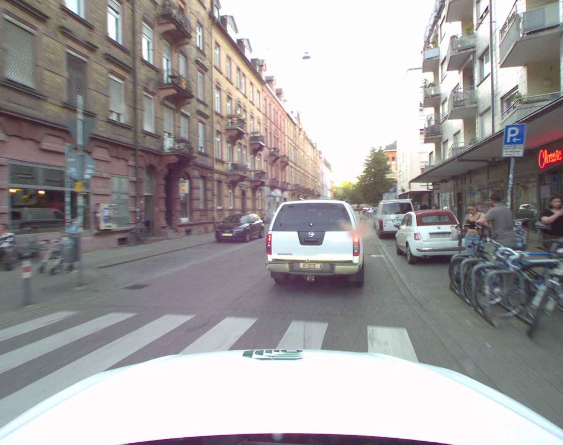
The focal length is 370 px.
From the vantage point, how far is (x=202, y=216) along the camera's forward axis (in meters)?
24.3

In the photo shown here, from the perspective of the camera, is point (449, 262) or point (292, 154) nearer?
point (449, 262)

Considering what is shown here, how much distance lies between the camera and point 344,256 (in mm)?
6545

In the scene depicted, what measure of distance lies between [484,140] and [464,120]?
911 centimetres

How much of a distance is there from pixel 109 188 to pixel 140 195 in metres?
2.03

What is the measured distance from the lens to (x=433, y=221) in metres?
10.4

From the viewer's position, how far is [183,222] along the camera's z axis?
848 inches

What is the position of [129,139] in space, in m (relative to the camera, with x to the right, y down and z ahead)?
(-6.97, -3.73, 16.31)

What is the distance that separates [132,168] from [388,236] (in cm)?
1332

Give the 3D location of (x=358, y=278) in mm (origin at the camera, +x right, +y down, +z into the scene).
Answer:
(1441, 1043, 7096)

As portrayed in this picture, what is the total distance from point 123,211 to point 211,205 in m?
9.96

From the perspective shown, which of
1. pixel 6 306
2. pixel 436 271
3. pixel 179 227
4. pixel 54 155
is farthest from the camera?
pixel 179 227

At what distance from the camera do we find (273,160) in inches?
1681

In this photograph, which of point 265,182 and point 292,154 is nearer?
point 265,182

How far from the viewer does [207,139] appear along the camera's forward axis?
2503 cm

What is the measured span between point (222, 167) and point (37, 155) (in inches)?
659

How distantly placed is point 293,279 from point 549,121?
806 centimetres

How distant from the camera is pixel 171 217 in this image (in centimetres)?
2070

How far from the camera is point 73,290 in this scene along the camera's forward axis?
7.53m

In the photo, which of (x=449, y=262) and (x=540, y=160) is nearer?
(x=449, y=262)

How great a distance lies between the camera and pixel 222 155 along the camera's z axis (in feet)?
91.9

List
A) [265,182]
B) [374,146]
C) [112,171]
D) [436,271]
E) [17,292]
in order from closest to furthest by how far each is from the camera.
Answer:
[17,292]
[436,271]
[112,171]
[265,182]
[374,146]

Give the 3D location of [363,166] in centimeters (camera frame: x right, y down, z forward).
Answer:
(1479, -1020, 6754)
